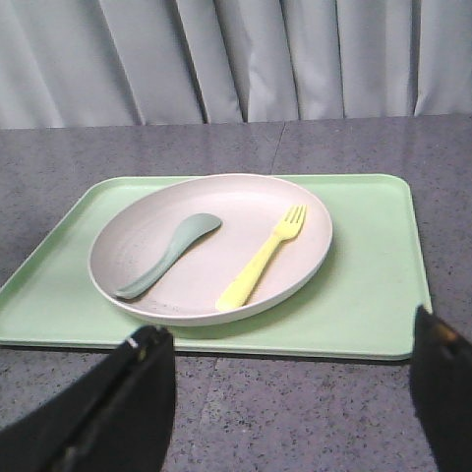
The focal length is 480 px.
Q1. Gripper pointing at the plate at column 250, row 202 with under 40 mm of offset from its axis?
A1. no

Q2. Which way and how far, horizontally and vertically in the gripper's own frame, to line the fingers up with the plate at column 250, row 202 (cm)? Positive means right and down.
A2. -3.8, 9.4

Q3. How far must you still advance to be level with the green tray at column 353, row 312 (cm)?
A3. 24.8

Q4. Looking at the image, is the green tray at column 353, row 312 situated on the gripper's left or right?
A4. right

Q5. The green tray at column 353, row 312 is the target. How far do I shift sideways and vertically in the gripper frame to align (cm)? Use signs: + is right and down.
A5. 5.6, 13.5

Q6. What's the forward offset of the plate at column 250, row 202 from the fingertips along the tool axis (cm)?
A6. 41.2

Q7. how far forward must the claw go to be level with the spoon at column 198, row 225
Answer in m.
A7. 0.362

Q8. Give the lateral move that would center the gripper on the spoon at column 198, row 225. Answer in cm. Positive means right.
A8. -8.8

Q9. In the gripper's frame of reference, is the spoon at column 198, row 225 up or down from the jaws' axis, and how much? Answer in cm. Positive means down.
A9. 10.3

